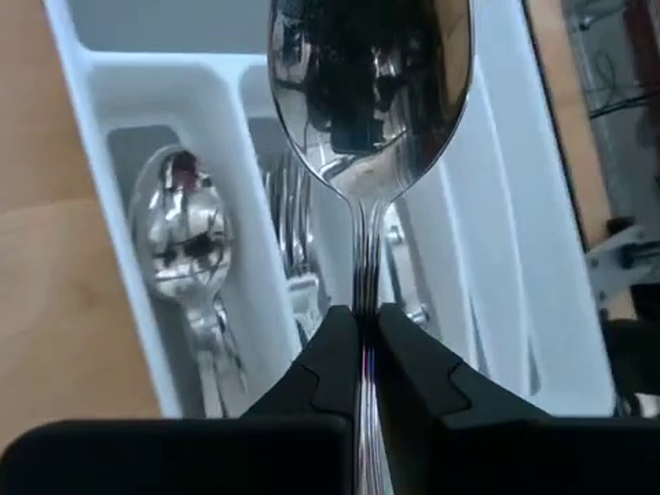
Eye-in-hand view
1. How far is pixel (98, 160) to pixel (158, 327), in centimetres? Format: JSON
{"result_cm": 6.9}
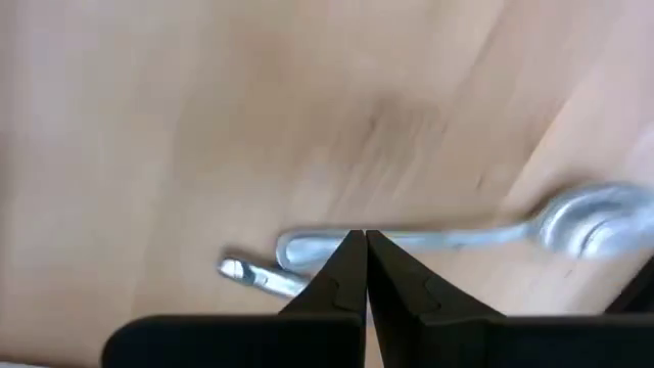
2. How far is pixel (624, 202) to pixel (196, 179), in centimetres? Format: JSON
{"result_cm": 19.6}
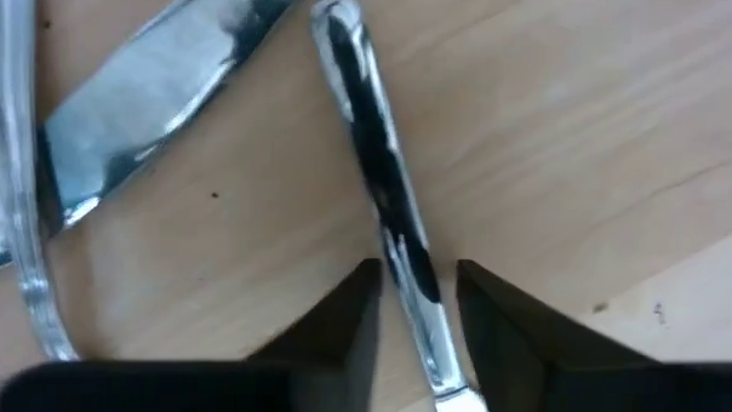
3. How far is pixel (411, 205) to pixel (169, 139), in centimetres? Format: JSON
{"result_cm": 6.1}
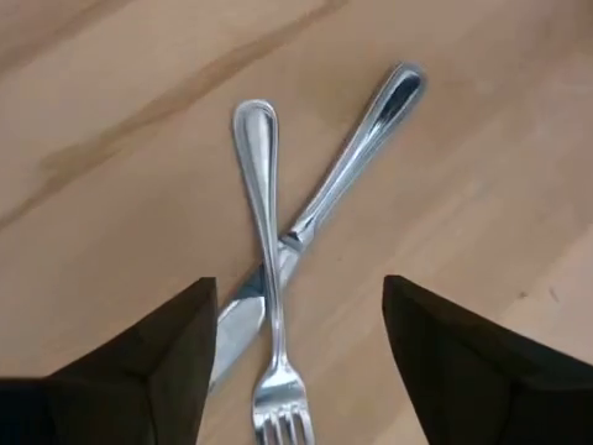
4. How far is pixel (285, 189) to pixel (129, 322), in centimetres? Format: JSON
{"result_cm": 8.9}
